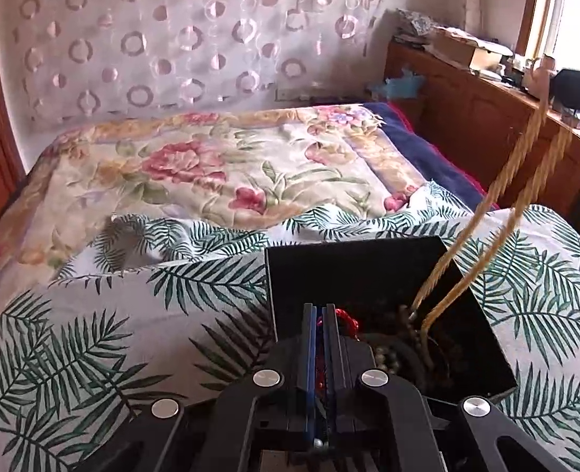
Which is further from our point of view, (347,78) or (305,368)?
(347,78)

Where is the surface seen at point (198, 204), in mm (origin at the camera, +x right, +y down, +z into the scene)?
(-228, -76, 784)

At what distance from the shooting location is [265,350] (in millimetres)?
216

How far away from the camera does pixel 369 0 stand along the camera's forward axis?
1.586m

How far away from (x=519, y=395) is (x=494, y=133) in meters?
1.481

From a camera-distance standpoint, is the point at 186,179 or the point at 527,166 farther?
the point at 527,166

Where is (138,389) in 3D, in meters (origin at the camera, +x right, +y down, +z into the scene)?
(-0.105, 0.103, 0.186)

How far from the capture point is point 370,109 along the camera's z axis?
131.3 centimetres

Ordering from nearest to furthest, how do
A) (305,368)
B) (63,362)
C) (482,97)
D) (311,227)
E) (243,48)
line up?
1. (305,368)
2. (63,362)
3. (311,227)
4. (482,97)
5. (243,48)

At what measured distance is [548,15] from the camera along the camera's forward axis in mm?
1073

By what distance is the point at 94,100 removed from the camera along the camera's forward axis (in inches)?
61.11

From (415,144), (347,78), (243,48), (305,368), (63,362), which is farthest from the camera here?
(347,78)

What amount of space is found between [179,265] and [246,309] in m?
0.076

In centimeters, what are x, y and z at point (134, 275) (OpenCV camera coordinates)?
(-13.6, 3.4, 25.9)

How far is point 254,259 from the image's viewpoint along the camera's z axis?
0.914 ft

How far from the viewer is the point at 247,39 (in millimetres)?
1626

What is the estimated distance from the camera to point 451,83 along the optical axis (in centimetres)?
144.4

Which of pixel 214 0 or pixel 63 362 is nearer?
pixel 63 362

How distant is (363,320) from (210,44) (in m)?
1.852

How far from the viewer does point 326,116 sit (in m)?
1.239

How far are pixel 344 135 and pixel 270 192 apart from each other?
45.8cm

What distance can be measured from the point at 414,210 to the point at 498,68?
4.151 feet

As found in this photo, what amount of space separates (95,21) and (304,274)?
1.918m
